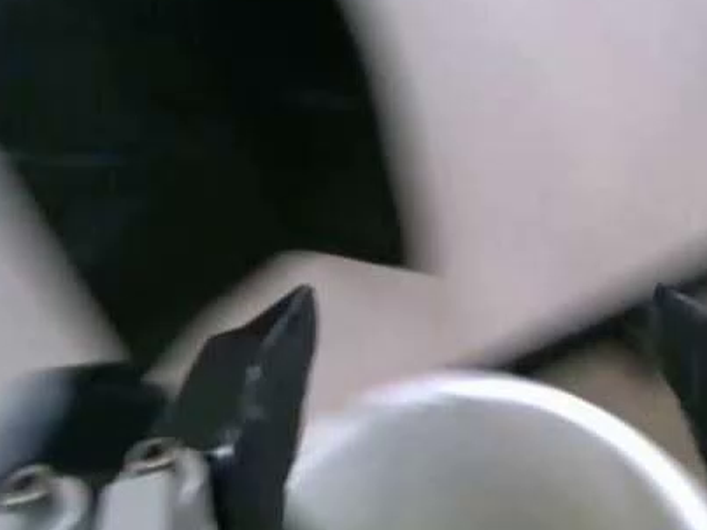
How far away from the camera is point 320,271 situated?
0.539 m

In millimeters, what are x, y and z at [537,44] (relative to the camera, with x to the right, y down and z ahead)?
(155, -139, 476)

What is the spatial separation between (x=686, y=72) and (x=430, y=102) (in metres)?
0.241

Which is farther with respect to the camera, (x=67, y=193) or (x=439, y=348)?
(x=439, y=348)

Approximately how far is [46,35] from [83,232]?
0.367ft

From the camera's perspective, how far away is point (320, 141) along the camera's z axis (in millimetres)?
466

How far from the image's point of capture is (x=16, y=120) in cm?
42.4

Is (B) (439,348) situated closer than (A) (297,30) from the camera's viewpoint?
No

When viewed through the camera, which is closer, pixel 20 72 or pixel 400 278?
pixel 20 72

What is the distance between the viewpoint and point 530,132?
0.507 metres

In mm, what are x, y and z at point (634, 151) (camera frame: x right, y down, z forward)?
(268, -82, 525)

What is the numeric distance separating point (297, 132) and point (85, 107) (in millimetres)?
147

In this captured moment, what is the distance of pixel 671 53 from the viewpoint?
0.489 m

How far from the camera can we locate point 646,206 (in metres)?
0.551

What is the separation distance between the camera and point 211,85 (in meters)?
0.433

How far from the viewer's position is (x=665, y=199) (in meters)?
0.549

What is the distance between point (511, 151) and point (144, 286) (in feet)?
1.078

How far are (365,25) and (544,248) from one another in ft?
0.807

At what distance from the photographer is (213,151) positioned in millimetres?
456

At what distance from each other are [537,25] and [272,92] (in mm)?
220

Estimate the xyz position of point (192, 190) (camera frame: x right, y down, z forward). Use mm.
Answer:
(-124, -43, 468)
